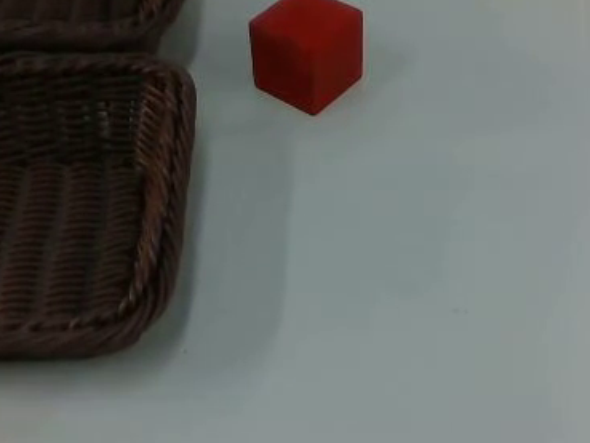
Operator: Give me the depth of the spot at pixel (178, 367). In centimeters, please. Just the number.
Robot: 47.2
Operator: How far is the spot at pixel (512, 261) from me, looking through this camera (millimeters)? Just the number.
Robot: 513
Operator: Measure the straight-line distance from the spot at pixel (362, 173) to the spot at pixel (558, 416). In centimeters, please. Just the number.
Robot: 18.7
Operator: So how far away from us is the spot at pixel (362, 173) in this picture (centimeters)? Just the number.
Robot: 56.4
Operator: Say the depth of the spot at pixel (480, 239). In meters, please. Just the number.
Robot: 0.524
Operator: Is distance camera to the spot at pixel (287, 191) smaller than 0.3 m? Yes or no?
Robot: No.
